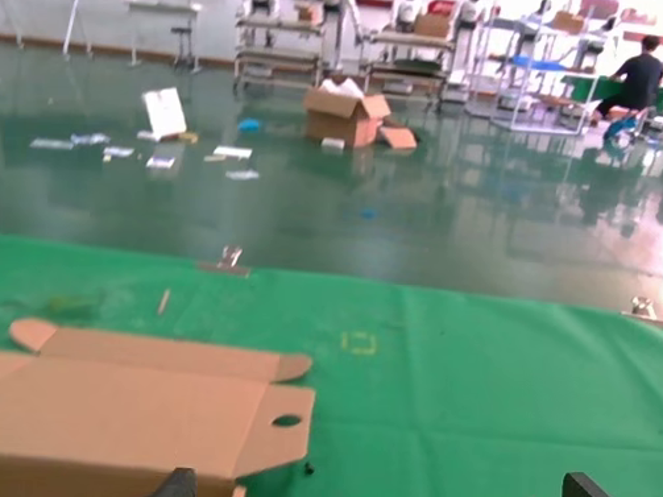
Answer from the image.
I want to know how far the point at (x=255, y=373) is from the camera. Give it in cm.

Close to 52.0 centimeters.

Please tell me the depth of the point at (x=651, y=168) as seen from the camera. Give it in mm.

Depth: 4974 millimeters.

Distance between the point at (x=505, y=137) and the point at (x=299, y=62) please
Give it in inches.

They're about 96.1 inches apart.

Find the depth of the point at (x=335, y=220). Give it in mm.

It's about 2994 millimeters away.

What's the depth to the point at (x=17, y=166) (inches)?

The depth is 126.7 inches.

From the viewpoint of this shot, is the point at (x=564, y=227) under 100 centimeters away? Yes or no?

No.

